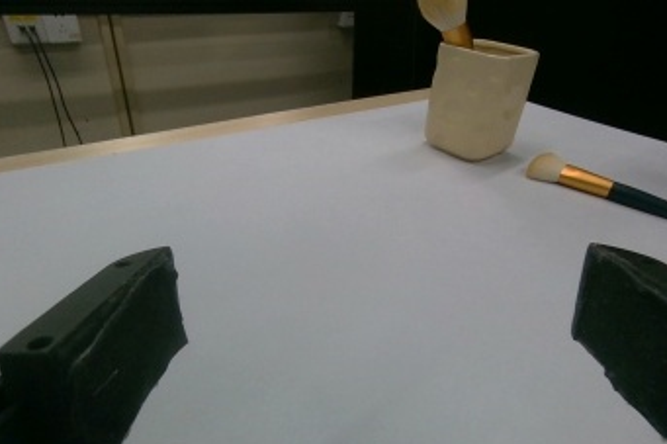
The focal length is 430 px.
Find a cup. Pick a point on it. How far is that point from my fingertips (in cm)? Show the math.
Where the fingertips would meet: at (373, 259), depth ≈ 11.2 cm
Cup: at (482, 79), depth ≈ 40.3 cm
Ahead = object depth - fingertip depth = 40.3 - 11.2 = 29.1 cm
Right of the fingertips ≈ 13.2 cm
Down from the fingertips ≈ -15.5 cm
Total distance = sqrt(ahead^2 + right^2 + down^2) = sqrt(29.1^2 + 13.2^2 + (-15.5)^2) = 35.5 cm
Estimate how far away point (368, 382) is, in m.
0.209
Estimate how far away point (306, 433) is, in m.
0.185
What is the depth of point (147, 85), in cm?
142.0
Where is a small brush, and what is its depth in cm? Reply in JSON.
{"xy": [548, 171], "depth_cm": 41.8}
